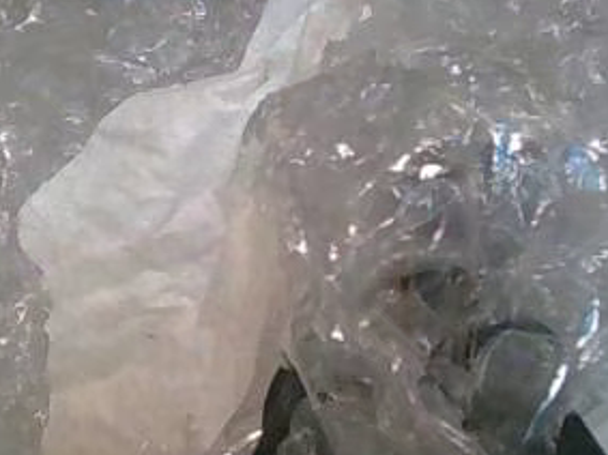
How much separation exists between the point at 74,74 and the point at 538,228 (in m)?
0.090

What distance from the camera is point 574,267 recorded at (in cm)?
7.7

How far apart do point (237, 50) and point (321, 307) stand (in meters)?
0.074

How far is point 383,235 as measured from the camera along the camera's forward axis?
0.072 meters

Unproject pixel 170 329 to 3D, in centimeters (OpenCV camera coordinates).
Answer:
(-1.8, 1.4, 12.0)

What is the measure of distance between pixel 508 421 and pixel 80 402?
0.247 feet

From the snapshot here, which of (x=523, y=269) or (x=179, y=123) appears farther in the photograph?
(x=179, y=123)

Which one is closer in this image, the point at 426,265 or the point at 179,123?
the point at 426,265

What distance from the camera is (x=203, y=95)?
0.420ft

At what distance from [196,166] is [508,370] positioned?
68 millimetres

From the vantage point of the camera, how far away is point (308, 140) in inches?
3.23

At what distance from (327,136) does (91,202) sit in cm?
5.6

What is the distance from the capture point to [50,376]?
0.126 m

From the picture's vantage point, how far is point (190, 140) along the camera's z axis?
0.126 m

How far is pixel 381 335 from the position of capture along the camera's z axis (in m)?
0.067

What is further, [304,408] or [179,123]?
[179,123]

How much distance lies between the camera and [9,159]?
141mm

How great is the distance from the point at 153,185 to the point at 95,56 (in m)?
0.028

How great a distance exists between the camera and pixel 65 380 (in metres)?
0.125

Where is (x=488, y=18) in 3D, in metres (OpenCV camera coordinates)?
(0.020, -0.022, 0.095)

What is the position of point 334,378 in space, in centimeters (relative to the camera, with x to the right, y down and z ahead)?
(0.2, 1.2, 6.6)
